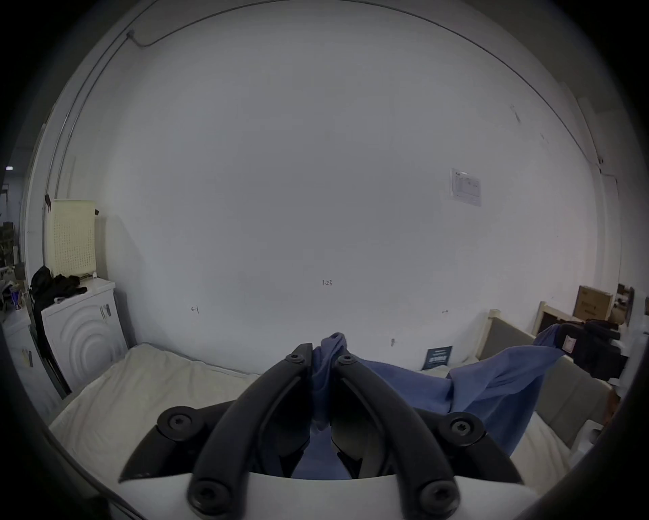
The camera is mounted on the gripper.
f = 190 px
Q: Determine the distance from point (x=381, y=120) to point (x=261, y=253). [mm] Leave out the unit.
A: 824
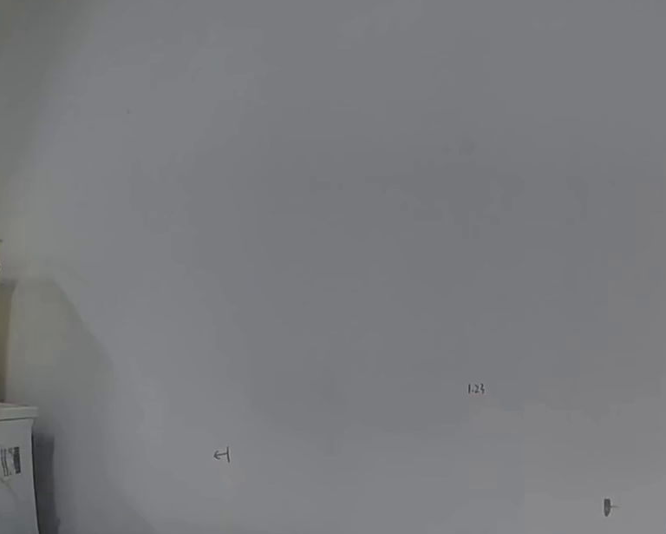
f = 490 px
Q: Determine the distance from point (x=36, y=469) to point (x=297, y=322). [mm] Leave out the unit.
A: 1000
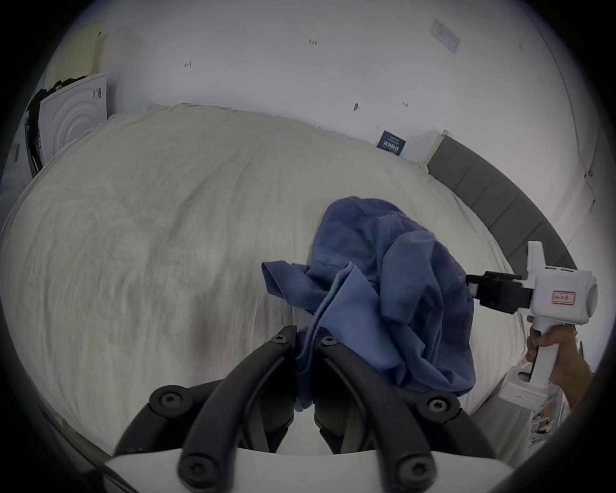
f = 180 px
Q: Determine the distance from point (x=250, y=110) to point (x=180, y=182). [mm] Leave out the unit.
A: 872
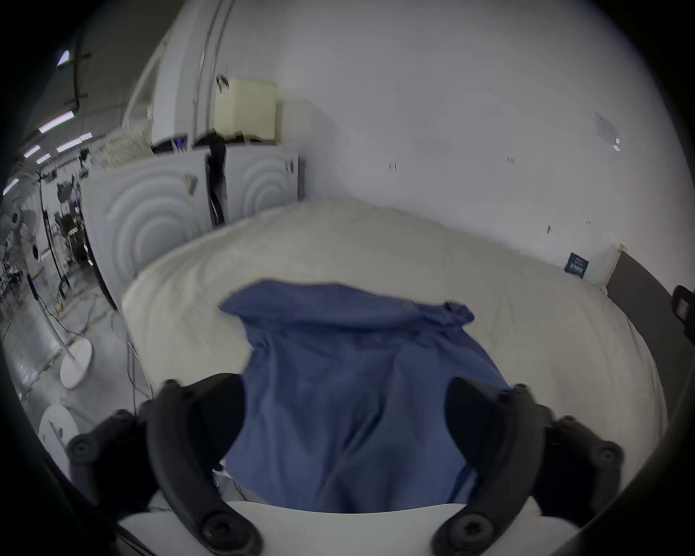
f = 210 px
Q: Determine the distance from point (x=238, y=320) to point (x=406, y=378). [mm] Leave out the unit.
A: 293
